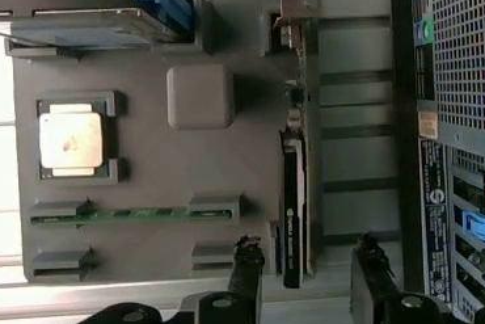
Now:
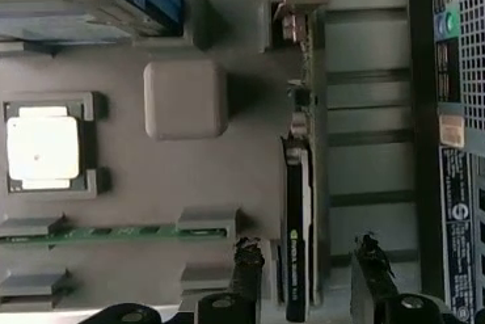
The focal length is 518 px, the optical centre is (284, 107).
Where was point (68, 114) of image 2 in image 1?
[93, 111]
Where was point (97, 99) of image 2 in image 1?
[118, 97]
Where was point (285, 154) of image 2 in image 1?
[282, 144]
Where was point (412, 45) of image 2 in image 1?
[394, 49]
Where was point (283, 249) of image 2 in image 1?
[281, 228]
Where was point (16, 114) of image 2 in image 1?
[47, 111]
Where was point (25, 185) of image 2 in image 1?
[55, 173]
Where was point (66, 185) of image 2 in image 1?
[91, 173]
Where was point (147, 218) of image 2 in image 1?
[162, 202]
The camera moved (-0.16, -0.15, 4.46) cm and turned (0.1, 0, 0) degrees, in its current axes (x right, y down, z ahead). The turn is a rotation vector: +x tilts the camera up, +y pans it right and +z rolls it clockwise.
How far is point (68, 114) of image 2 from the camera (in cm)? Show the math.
Same point in image 1: (93, 111)
Lens distortion: small
Corrected for the turn = (93, 111) rotated by (-0.1, 0, 0) degrees = (93, 112)
Shift in x = 93 − 68 = 25 px
Pixels from centre = 93 − 284 = -191 px
Depth = (focal length × move right − pixels from centre × move ahead) / shift = (518 × (-0.16) − (-191) × 4.46) / 25 = (-82.88 − (-851.86)) / 25 = 768.98 / 25 = 30.8 cm
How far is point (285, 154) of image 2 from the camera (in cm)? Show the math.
Same point in image 1: (282, 144)
Lens distortion: small
Corrected for the turn = (282, 144) rotated by (-0.1, 0, 0) degrees = (282, 145)
Shift in y = 145 − 154 = -9 px, too small to triangulate
Depth by eye ≈ 26.0 cm
